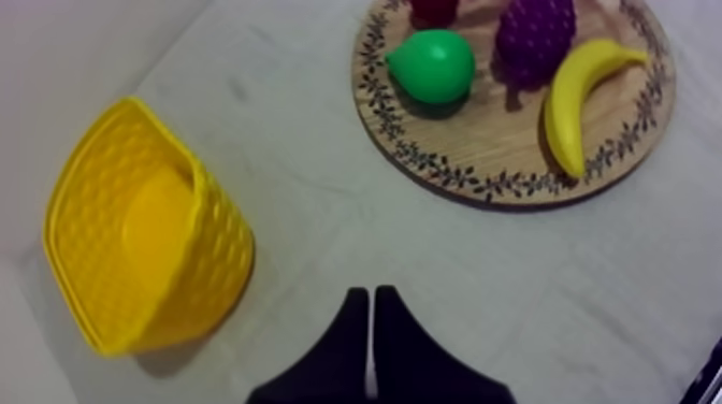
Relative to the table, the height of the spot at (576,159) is 3.6 cm.
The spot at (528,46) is 4.8 cm above the table.
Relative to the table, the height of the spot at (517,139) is 0.0 cm.
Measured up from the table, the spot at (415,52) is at 5.8 cm.
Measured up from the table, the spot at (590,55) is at 3.5 cm.
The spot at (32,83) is 15.4 cm above the table.
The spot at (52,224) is 10.9 cm above the table.
